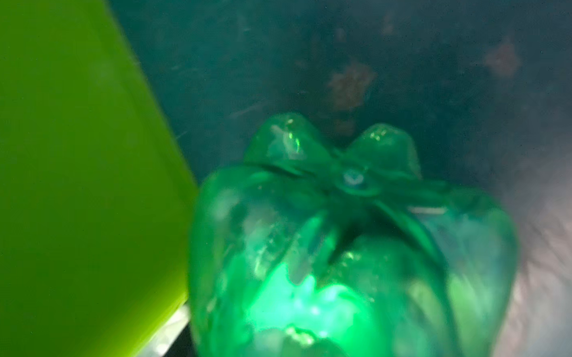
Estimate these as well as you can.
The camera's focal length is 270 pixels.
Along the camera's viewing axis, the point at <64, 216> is 9.6 cm out.
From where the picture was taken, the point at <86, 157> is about 10.4 cm away.
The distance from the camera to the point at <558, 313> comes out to 8.2 cm.
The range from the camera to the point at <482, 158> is 7.5 cm.
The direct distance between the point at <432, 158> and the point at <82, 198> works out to 12.0 cm.
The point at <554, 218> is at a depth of 7.3 cm.
